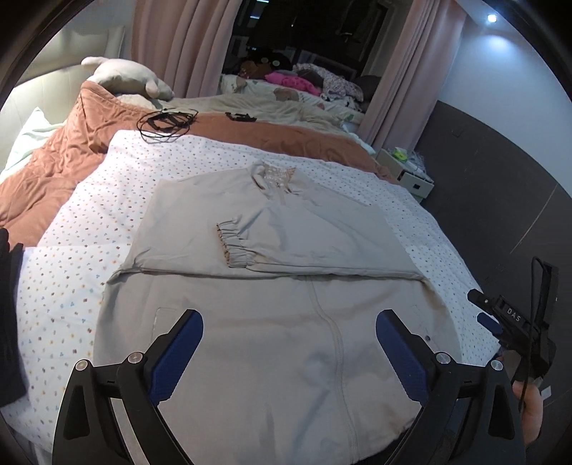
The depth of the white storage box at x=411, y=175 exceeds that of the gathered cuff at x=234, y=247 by 103.9 cm.
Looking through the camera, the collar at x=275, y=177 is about 64.6 cm away.
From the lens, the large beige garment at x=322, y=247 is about 47.0 cm away.
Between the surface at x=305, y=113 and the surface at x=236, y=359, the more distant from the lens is the surface at x=305, y=113.
